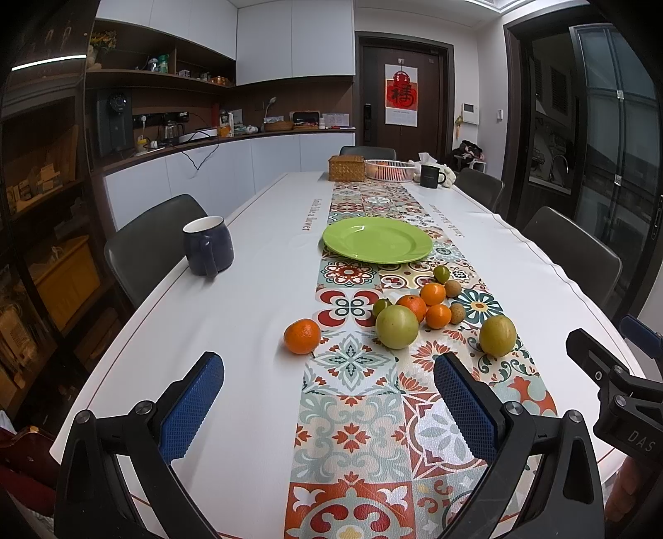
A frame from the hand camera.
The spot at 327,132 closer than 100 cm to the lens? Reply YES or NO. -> NO
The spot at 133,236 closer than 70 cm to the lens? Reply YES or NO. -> YES
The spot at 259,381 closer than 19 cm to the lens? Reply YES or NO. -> NO
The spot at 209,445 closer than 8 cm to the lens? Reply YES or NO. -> NO
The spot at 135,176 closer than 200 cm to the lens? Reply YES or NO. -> YES
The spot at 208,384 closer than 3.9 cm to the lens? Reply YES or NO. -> NO
